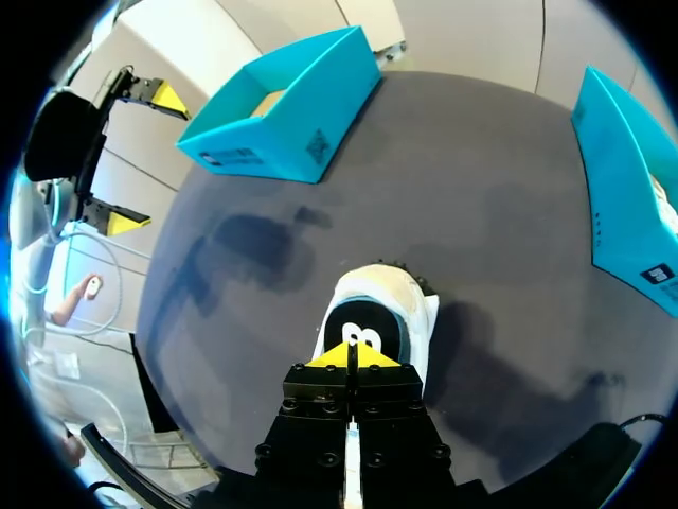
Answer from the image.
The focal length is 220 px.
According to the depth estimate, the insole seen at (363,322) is 0.145 metres from the camera.
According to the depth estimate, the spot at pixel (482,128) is 0.254 metres from the camera.
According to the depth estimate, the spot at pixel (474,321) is 0.205 metres from the camera.
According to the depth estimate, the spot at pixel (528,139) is 0.224 metres from the camera.
